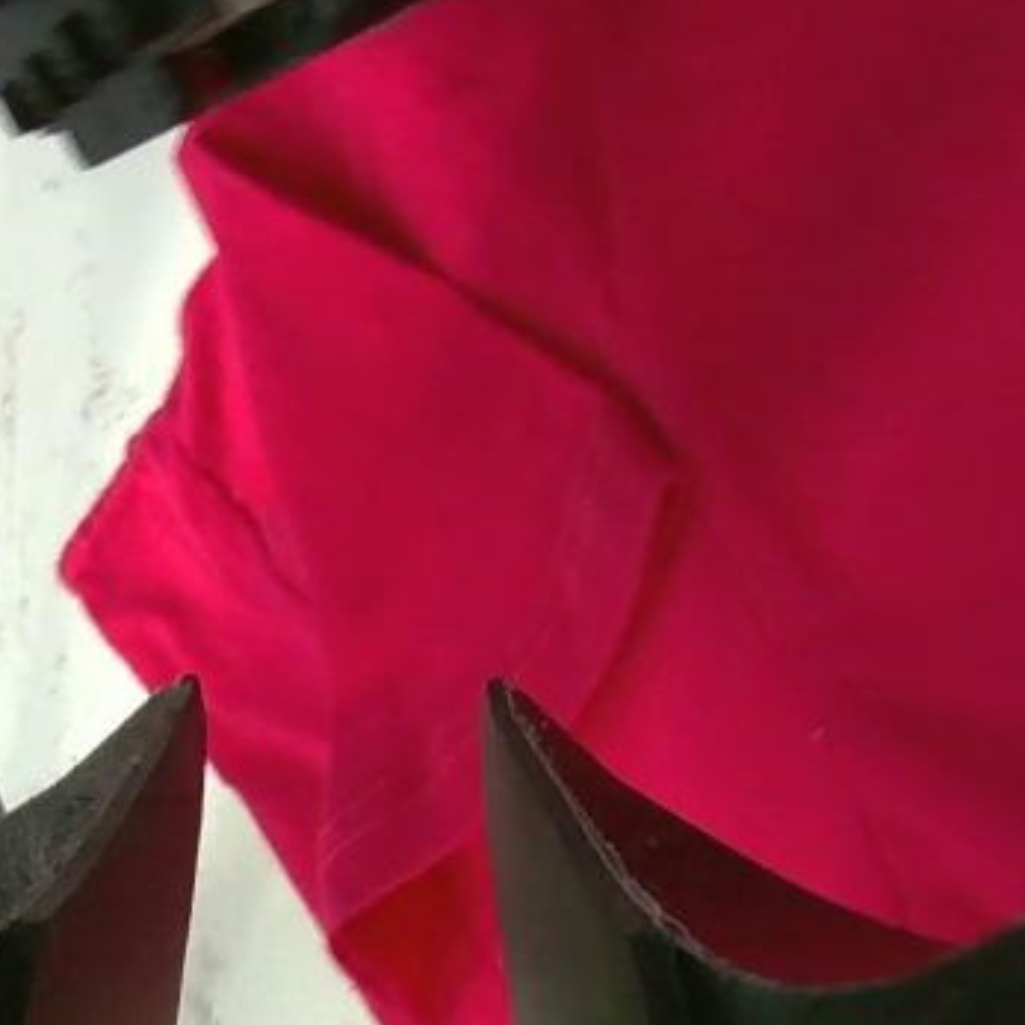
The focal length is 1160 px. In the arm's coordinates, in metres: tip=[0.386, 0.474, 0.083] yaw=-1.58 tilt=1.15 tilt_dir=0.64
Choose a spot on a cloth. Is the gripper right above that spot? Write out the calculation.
Cloth: at (745, 332)
Spot straight below the gripper: (642, 672)
Gap right in the picture ≈ 0.020 m
Gap up in the picture ≈ 0.051 m
Picture right, in the arm's axes = (cos(yaw), sin(yaw)) = (cos(-1.58), sin(-1.58)) = (-0.009, -1.000)
Picture up, in the arm's axes = (-sin(yaw), cos(yaw)) = (1.000, -0.009)
Move = gap right * picture right + gap up * picture up = 0.020 * (-0.009, -1.000) + 0.051 * (1.000, -0.009) = (0.051, -0.020) m
Target = tip + move = (0.386, 0.474) + (0.051, -0.020) = (0.437, 0.454) m
Distance to move = sqrt(0.051^2 + (-0.020)^2) = 0.055 m
Lined up (within 0.02 m)? 0.055 >= 0.02, so no
